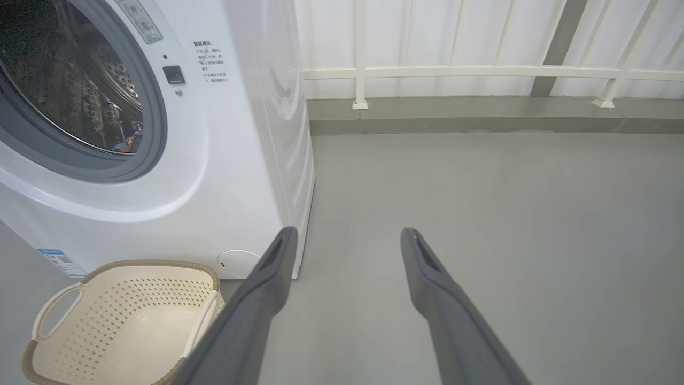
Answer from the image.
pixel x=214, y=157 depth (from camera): 37.7 cm
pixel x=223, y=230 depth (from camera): 47.2 cm
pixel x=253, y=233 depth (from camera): 47.5 cm
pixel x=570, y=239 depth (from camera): 60.7 cm
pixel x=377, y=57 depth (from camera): 104.3 cm
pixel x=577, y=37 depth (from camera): 95.3 cm
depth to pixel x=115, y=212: 47.4 cm
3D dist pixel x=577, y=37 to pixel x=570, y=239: 87.2 cm
